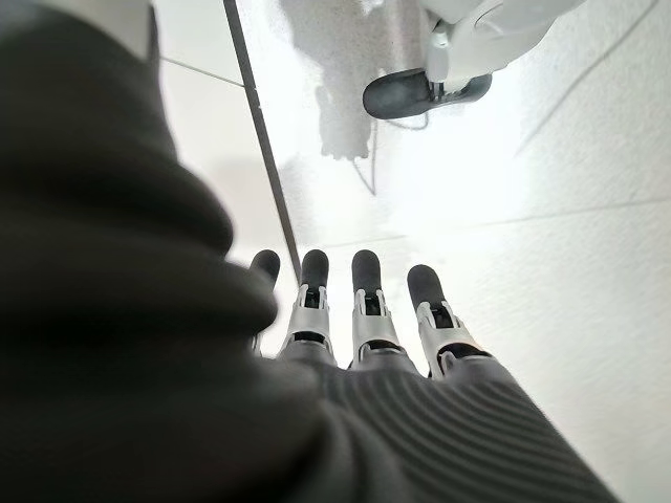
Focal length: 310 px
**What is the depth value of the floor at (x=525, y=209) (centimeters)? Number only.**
48.9

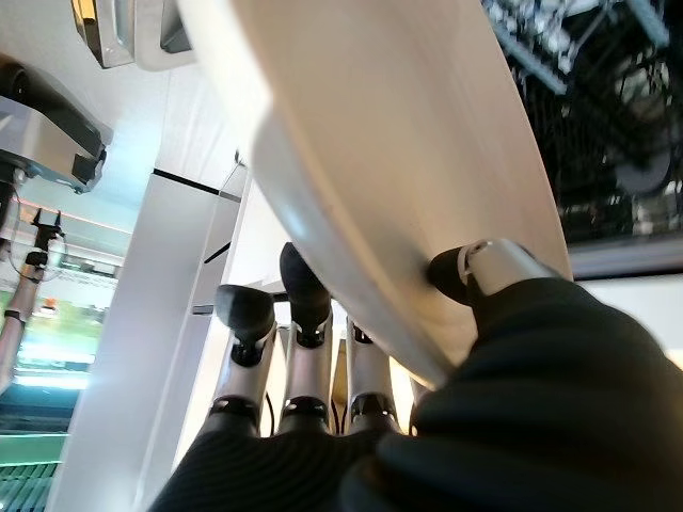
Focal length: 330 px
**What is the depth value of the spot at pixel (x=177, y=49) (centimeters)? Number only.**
34.8

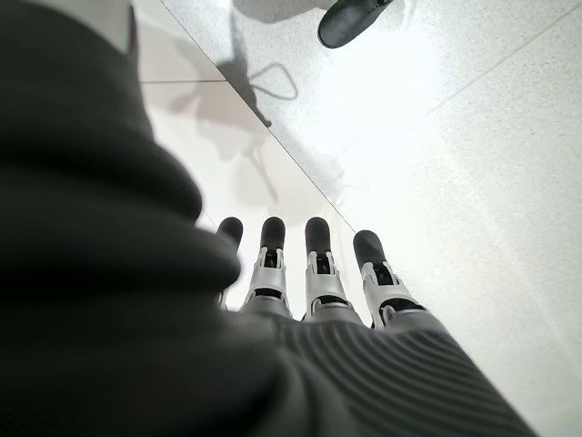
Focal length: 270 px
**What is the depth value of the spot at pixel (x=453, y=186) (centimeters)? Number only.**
57.0

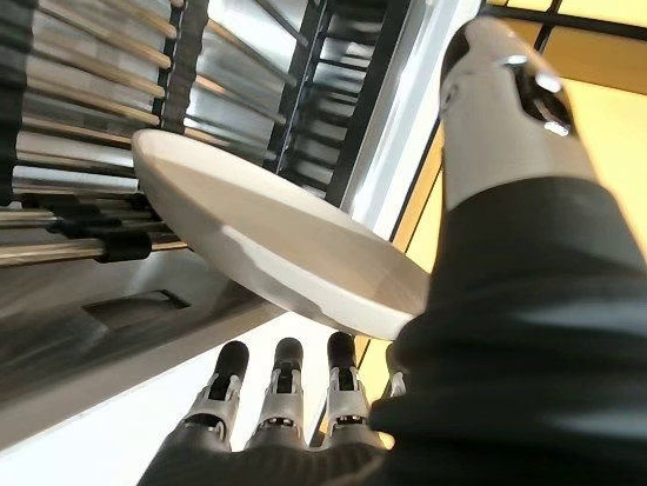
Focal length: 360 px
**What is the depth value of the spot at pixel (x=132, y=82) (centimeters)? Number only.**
19.6

